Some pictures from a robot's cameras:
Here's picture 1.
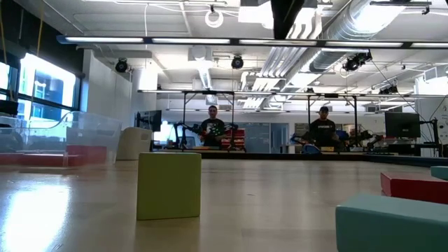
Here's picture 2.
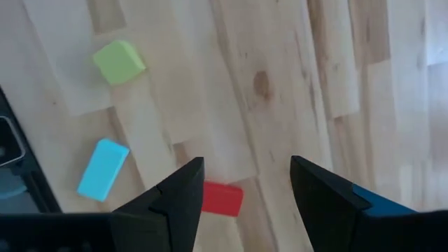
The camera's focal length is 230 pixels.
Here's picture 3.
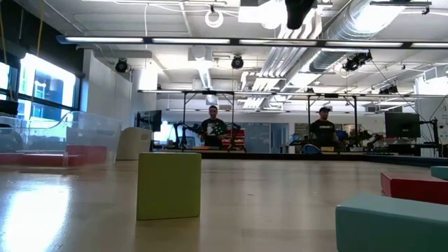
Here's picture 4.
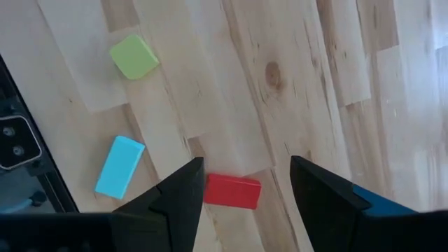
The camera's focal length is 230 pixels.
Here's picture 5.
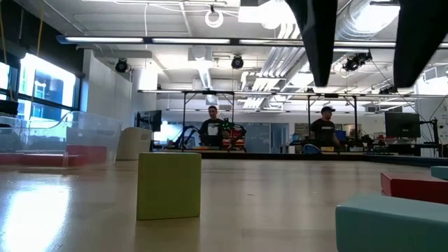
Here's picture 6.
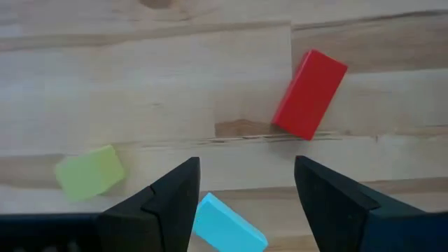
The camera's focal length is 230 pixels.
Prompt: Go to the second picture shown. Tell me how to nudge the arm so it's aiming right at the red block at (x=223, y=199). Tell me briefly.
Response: 16 millimeters to the left and 111 millimeters down, roughly.

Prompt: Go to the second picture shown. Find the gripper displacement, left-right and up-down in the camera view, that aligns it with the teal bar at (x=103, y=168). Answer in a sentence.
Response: It needs 141 millimeters to the left and 67 millimeters down.

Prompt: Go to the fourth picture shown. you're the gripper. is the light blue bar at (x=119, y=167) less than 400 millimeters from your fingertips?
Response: Yes.

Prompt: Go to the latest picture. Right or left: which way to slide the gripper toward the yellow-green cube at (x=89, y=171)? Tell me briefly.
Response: Left, I think.

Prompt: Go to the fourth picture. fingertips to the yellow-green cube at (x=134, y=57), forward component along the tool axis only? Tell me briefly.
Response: The yellow-green cube at (x=134, y=57): 114 millimeters.

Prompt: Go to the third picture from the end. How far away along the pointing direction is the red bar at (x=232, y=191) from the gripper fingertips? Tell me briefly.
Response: 116 millimeters more.

